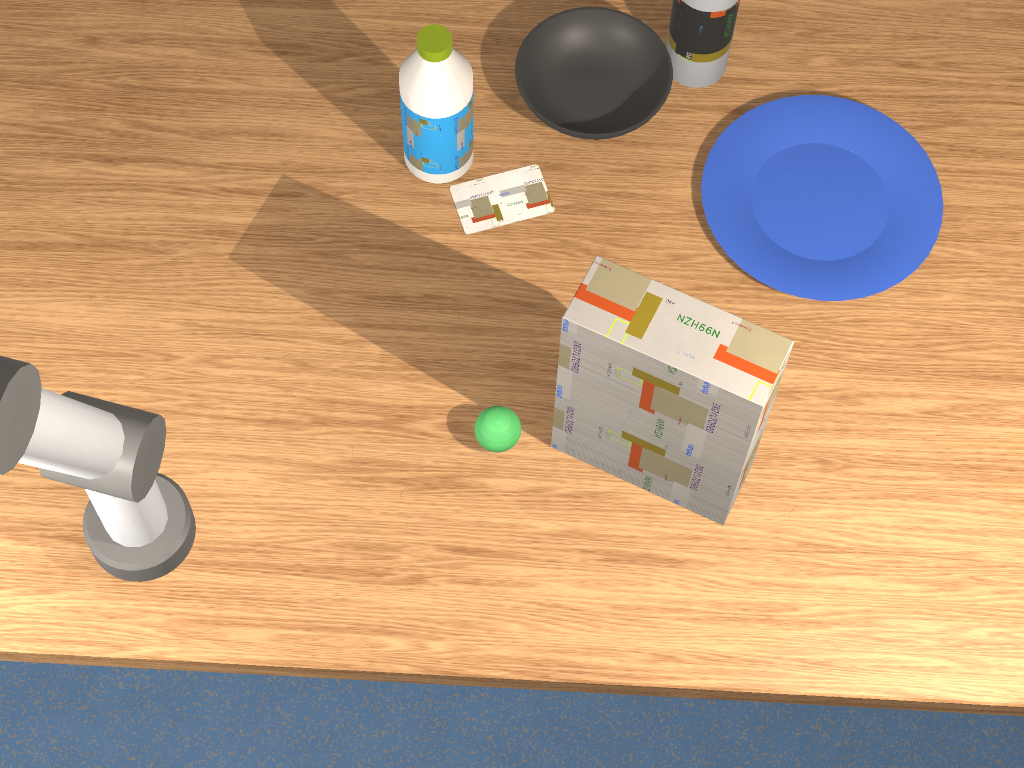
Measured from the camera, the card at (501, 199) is 1.64 m away.
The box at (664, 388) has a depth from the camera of 1.34 m.
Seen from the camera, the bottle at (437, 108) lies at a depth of 1.54 m.
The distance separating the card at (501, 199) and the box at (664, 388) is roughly 0.37 m.
